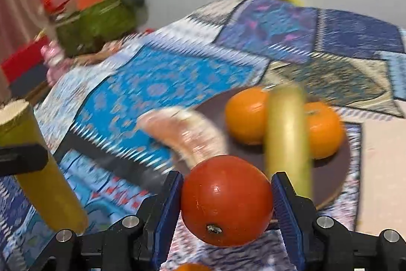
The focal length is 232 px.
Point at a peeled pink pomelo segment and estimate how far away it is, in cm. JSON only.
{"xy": [187, 133], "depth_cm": 24.5}
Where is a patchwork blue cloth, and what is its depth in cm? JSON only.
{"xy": [158, 77], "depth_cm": 37.7}
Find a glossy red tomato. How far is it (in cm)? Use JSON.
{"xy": [227, 200], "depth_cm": 9.9}
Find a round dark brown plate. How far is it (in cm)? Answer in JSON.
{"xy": [337, 174], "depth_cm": 20.3}
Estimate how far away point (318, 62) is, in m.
0.41
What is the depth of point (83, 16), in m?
1.10
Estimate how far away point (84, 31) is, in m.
1.17
